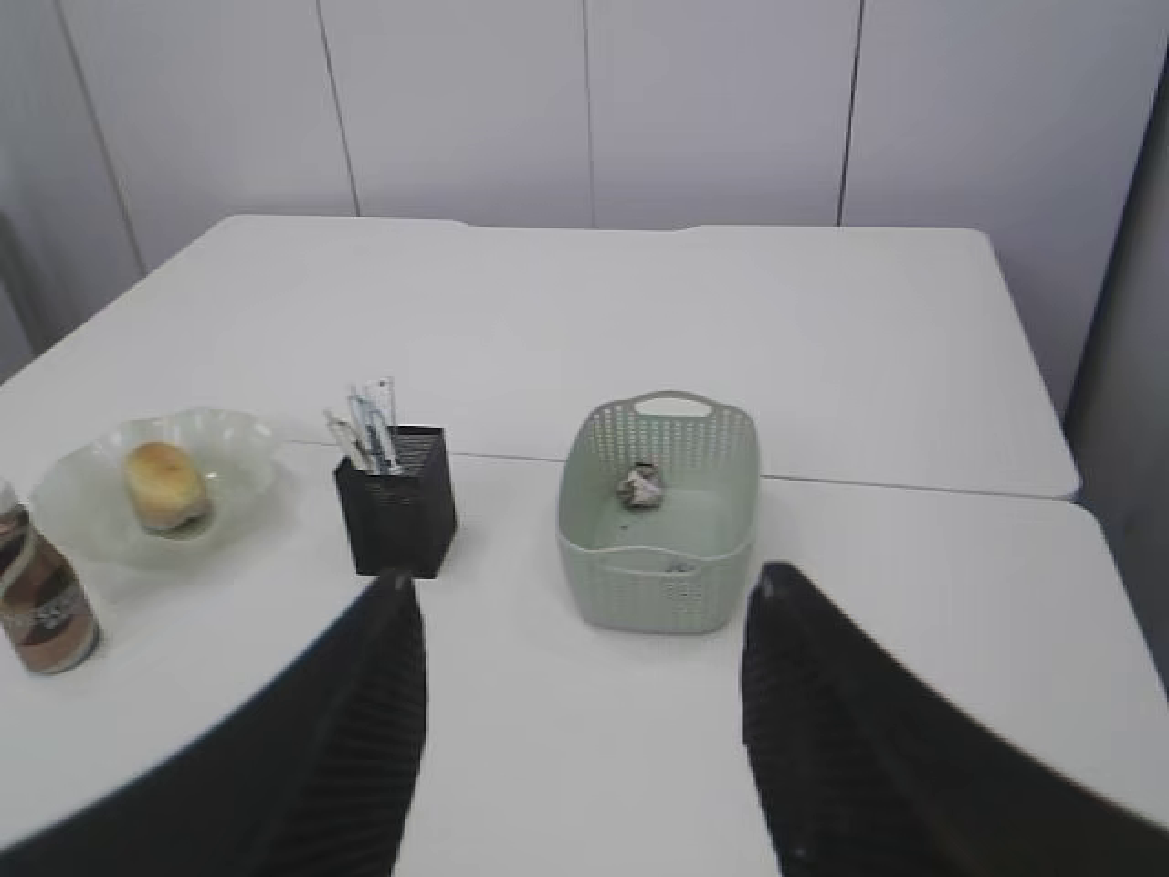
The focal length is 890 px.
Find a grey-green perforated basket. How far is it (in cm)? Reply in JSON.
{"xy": [660, 570], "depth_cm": 66.3}
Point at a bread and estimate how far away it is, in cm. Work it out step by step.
Position in the image: (165, 483)
Endpoints: (130, 497), (197, 474)
Size in the image = sqrt((197 - 130)**2 + (497 - 474)**2) = 71 px
Physical size ~ 6.1 cm
Distance from the camera = focal length * physical size / size in the image = 890 * 6.1 / 71 = 76.5 cm
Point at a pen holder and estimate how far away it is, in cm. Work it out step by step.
Position in the image: (399, 516)
Endpoints: (343, 513), (452, 497)
Size in the image = sqrt((452 - 343)**2 + (513 - 497)**2) = 110 px
Physical size ~ 9.3 cm
Distance from the camera = focal length * physical size / size in the image = 890 * 9.3 / 110 = 75.2 cm
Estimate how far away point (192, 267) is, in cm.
135.6
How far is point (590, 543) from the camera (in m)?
0.777
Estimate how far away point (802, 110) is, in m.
1.317
